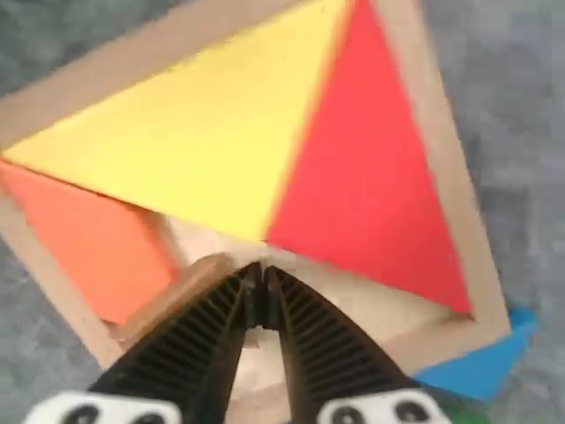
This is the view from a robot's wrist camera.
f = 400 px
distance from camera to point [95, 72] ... 9.5 centimetres
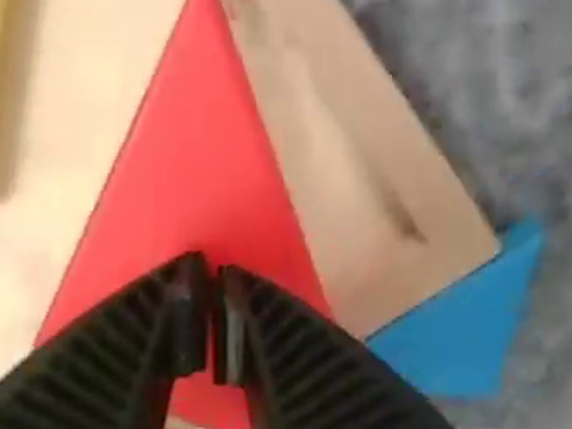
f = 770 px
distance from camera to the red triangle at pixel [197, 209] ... 12.4 centimetres
